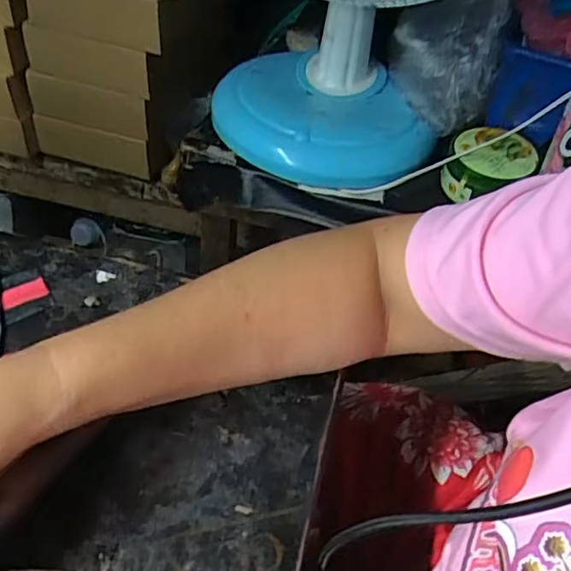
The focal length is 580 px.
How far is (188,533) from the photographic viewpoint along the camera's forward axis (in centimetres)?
29.7

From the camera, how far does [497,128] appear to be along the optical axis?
2.279 feet

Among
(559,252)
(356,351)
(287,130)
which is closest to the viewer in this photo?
(559,252)

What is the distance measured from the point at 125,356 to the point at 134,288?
0.14m

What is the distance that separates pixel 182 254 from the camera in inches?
40.59

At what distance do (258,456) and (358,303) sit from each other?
107mm

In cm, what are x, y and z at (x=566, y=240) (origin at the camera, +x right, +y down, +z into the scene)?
(13.1, -2.1, 27.2)

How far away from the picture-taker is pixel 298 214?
2.295 feet

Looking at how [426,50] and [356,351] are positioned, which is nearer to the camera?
[356,351]

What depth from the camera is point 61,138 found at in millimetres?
950

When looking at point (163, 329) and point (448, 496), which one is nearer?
point (163, 329)

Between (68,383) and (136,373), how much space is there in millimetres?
34

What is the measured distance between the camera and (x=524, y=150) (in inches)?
26.16

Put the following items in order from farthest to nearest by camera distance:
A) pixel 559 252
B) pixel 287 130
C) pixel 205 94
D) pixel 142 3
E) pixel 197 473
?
pixel 205 94, pixel 142 3, pixel 287 130, pixel 197 473, pixel 559 252

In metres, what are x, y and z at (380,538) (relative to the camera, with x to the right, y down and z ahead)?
(0.075, 0.201, 0.460)

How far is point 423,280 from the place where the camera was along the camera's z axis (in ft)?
1.08

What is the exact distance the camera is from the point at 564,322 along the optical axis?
286 millimetres

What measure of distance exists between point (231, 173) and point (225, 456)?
449 mm

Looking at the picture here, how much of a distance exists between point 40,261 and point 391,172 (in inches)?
16.55

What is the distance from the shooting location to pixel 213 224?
77.8 centimetres

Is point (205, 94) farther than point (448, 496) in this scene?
Yes

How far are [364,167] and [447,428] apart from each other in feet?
1.03

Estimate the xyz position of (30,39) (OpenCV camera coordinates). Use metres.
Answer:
(-0.369, -0.355, 0.840)
